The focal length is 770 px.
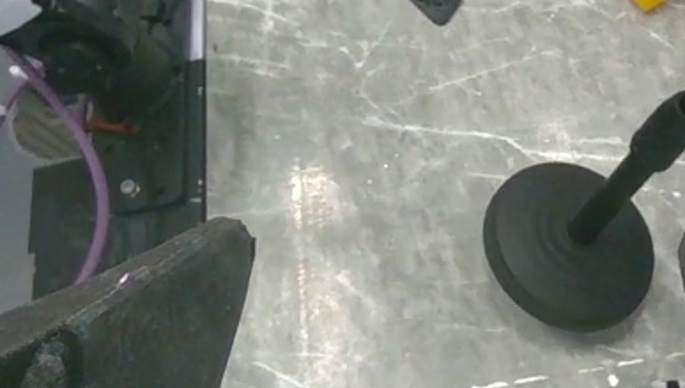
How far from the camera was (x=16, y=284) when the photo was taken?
586 mm

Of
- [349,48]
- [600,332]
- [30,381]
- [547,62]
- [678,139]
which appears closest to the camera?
[30,381]

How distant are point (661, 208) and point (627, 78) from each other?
0.099 meters

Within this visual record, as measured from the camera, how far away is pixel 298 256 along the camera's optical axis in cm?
54.0

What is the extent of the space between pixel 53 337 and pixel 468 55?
49.2cm

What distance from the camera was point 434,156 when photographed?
0.537 metres

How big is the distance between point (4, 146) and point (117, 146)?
95 millimetres

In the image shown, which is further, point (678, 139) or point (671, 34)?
point (671, 34)

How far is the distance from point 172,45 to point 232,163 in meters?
0.109

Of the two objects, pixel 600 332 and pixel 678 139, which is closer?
pixel 678 139

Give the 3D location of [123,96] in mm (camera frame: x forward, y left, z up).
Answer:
(563, 148, 68)

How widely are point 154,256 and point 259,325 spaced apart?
16.13 inches

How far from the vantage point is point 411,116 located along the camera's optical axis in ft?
1.815

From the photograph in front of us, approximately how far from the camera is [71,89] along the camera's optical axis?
0.530 meters

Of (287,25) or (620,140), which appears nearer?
(620,140)

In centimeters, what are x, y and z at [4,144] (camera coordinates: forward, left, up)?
(63.2, 24.9, 3.9)

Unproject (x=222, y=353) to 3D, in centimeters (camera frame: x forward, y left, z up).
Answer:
(14.5, 2.0, -2.8)

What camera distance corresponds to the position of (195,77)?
24.01 inches

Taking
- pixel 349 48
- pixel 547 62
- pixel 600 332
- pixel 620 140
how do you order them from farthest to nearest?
pixel 349 48
pixel 547 62
pixel 620 140
pixel 600 332

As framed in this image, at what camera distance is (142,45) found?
1.812 feet

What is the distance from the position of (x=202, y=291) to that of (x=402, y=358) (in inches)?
14.87

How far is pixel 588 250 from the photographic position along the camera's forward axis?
446 millimetres

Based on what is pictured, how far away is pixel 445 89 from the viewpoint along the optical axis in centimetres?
55.3
